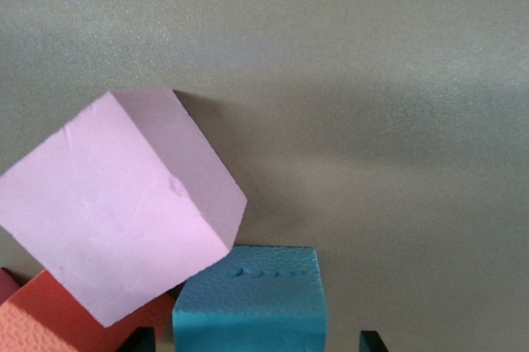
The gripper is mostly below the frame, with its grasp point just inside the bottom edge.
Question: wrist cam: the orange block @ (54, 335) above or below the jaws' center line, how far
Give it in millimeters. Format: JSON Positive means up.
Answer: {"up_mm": 21}

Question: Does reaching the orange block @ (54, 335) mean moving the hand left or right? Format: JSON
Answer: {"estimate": "left"}

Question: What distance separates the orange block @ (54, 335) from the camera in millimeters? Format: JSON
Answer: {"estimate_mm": 129}

